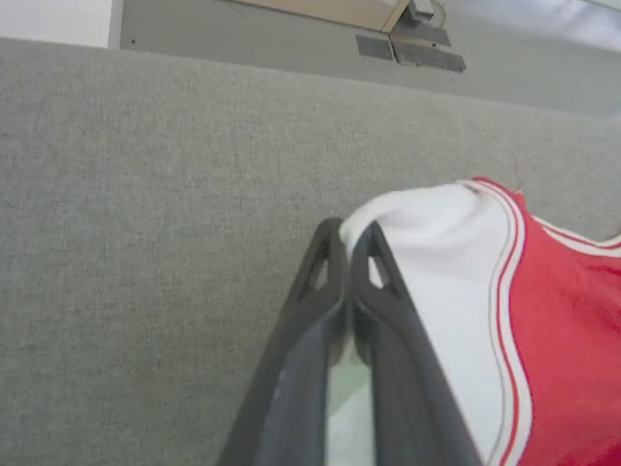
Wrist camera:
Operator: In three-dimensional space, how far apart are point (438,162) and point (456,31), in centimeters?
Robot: 80.5
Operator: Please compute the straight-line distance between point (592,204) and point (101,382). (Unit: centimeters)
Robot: 32.5
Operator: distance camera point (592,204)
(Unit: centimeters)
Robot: 31.3
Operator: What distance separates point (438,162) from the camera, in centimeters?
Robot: 27.5
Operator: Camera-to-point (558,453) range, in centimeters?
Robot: 20.6
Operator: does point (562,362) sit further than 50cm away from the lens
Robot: No
